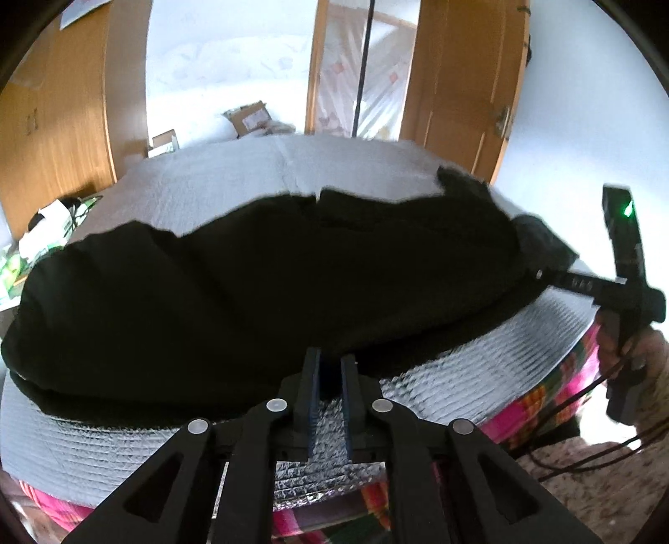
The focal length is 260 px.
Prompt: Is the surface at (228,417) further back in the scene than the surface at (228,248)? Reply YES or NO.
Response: NO

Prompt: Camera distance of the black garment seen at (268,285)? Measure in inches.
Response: 6.5 in

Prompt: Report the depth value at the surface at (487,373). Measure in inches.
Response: 5.6 in

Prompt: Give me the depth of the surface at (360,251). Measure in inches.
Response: 7.3 in

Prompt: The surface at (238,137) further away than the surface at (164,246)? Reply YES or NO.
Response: YES

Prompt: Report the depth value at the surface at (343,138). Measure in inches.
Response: 25.0 in

